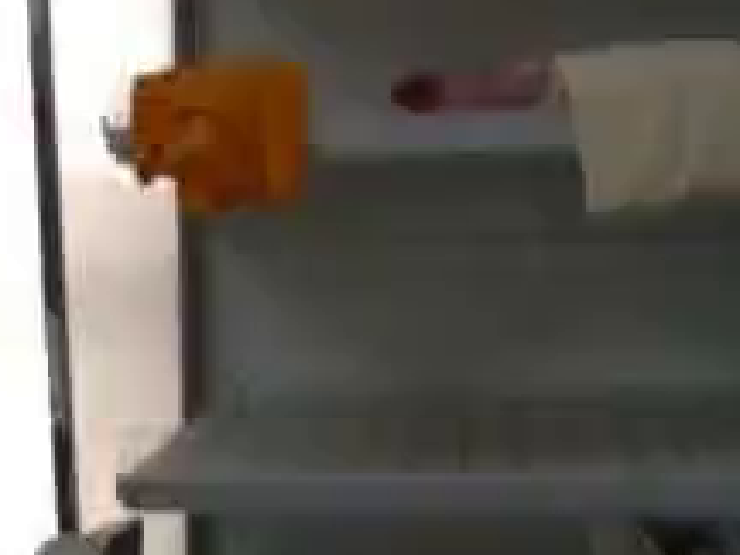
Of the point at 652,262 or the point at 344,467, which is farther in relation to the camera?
the point at 652,262

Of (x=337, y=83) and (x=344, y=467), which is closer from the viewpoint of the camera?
(x=344, y=467)

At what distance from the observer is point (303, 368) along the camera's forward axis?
5.066 ft

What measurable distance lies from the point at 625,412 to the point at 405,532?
344 mm

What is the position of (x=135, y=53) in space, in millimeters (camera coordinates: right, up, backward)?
(-362, 343, -1746)

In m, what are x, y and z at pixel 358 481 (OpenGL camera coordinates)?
(-0.013, -0.207, -1.151)

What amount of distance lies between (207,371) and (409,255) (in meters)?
0.32

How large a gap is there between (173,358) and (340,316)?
36.5 centimetres

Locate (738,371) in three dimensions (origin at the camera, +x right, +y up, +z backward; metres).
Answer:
(0.475, -0.122, -1.473)

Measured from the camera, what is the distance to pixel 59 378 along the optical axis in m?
1.10

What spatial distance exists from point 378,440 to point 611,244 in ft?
1.38

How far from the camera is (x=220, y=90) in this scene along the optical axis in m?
1.14

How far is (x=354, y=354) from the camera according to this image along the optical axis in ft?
5.03

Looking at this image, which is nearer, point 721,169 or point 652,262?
point 721,169

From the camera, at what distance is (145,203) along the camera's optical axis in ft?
5.79

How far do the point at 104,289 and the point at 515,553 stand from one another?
765 mm

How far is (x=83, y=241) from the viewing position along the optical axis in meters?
1.79

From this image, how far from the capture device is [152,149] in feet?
3.80

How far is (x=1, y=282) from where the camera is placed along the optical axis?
72.15 inches

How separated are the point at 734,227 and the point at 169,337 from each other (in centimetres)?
85.2

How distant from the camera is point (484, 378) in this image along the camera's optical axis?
59.62 inches
